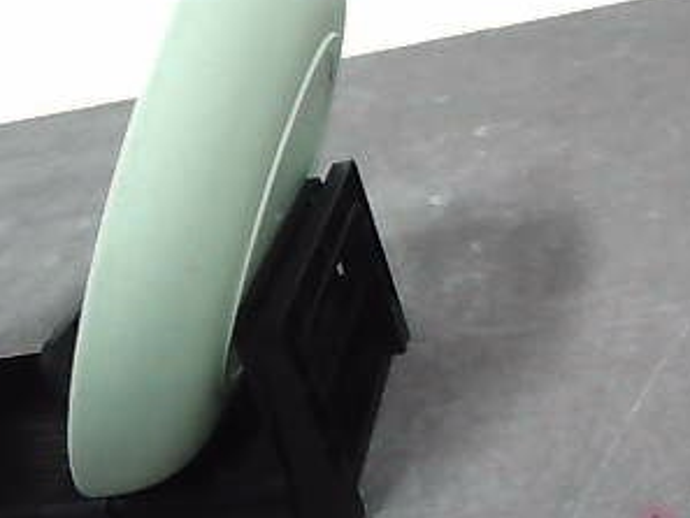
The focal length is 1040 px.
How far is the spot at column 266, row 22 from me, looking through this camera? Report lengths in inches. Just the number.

10.5

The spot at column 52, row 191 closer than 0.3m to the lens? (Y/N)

N

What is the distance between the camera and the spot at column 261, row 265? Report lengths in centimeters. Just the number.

30.0

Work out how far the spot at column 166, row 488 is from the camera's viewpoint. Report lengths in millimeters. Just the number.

334

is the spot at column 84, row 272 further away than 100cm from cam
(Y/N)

N

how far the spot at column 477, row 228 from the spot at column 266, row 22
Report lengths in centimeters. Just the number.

24.1

